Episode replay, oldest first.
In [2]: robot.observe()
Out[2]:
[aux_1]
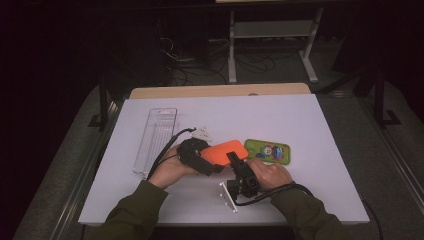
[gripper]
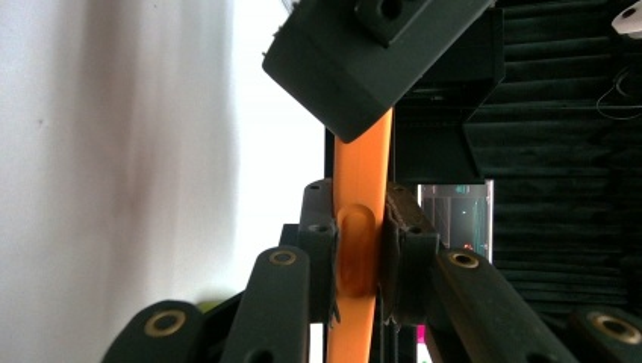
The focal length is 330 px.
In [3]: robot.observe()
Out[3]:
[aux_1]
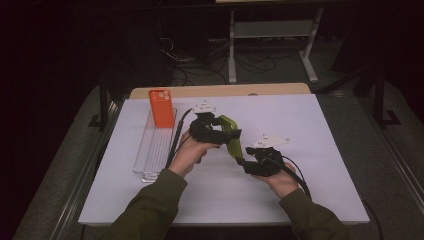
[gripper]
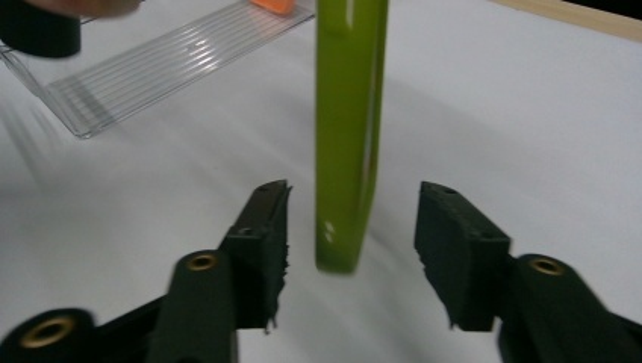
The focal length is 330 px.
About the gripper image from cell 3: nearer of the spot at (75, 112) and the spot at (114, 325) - The spot at (114, 325)
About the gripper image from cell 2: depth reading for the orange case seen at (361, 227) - 3.2 inches
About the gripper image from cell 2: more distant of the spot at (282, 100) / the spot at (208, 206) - The spot at (282, 100)
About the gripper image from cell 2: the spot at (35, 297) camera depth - 3.5 inches
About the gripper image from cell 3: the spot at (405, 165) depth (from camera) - 8.3 inches
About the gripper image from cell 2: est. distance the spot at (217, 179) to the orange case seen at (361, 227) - 4.7 inches
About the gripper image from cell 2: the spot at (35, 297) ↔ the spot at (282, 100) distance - 8.8 inches
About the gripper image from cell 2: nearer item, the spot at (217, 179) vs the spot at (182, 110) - The spot at (182, 110)
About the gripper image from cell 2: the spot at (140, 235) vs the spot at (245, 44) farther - The spot at (245, 44)
